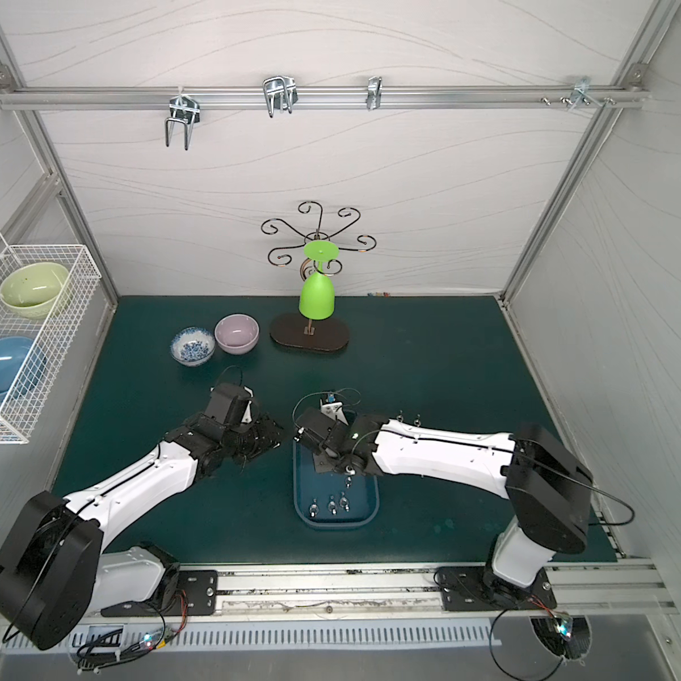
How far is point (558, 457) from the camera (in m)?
0.481
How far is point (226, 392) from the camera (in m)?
0.697
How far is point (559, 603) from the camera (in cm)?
74.8
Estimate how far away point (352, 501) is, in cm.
85.7
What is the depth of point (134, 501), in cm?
49.9
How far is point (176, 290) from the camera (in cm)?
124.5
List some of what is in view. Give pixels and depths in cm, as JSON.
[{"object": "aluminium front base rail", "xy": [416, 588], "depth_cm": 77.2}, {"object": "green plastic goblet", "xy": [317, 290], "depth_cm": 92.7}, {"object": "blue patterned small bowl", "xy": [190, 347], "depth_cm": 110.3}, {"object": "pink bowl", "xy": [238, 334], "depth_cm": 110.3}, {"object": "black metal cup stand", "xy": [315, 327], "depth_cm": 113.7}]
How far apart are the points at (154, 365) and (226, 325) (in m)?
0.210
